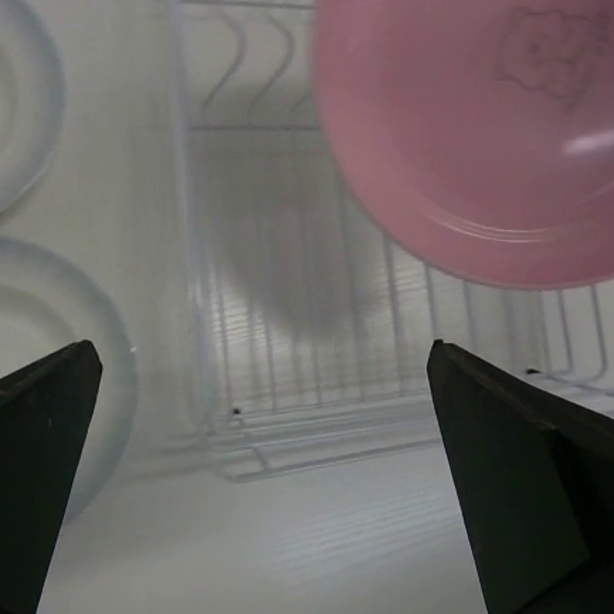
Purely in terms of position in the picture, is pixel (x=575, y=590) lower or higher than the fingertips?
lower
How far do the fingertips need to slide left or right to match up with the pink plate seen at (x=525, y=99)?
right by 4.4 inches
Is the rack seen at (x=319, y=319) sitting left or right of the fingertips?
right
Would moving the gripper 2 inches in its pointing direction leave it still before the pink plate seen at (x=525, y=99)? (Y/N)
Y
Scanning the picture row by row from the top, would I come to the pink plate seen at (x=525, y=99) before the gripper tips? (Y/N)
Y
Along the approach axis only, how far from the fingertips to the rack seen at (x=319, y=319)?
around 6.1 inches
